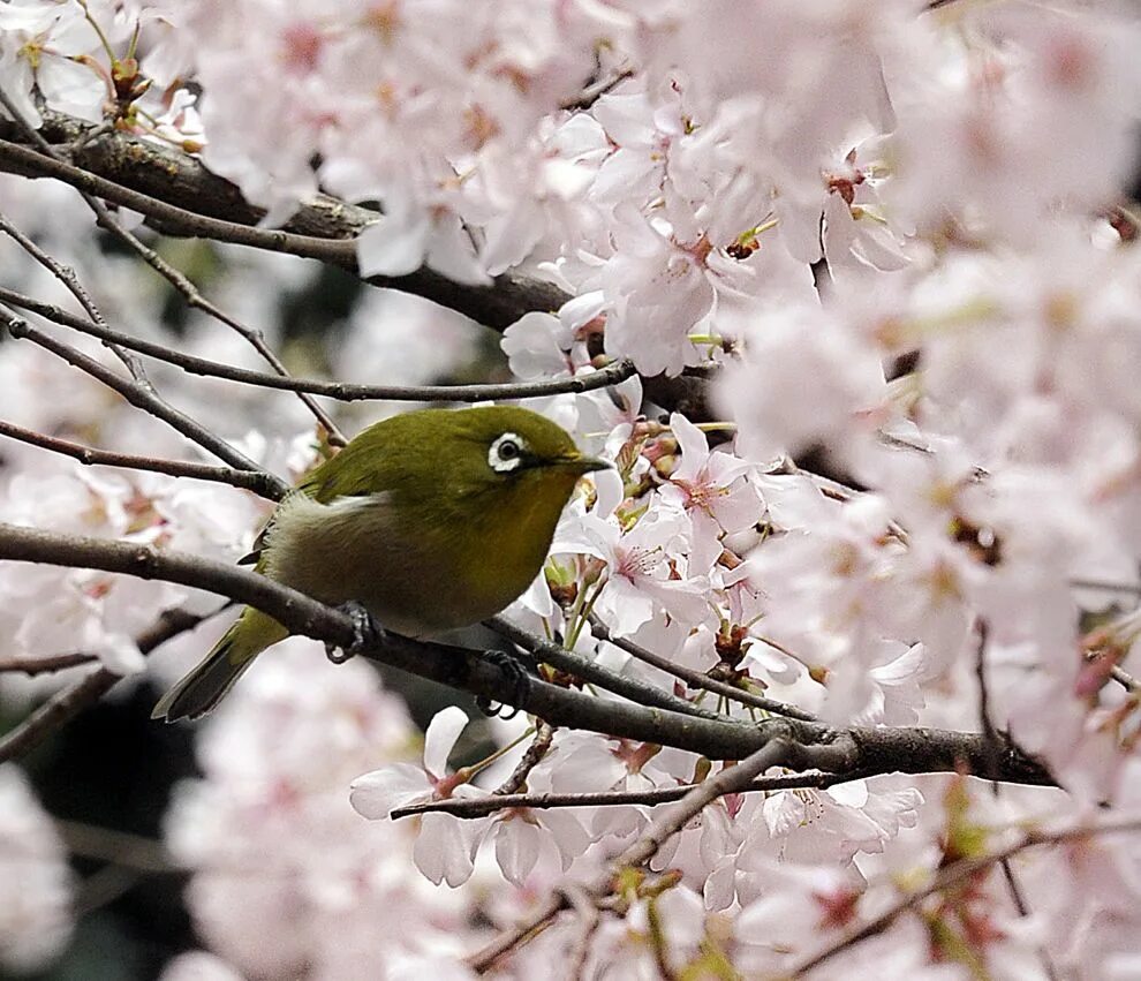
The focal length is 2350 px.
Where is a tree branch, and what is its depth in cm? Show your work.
Location: (599, 797)
Opposite edges: (392, 814), (862, 776)
Span in the image = √((862 - 392)² + (814 - 776)²) = 472 px
True span ≈ 8.8 cm
Depth = focal length · true span / span in the image = 2350 · 8.8 / 472 = 43.8 cm
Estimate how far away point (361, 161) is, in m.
0.370
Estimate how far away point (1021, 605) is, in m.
0.331
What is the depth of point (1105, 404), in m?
0.320
